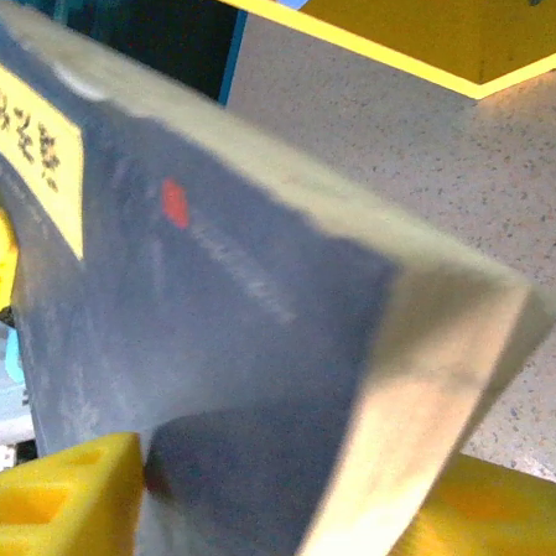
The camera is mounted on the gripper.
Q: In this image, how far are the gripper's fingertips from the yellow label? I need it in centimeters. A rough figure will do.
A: It measures 10 cm.
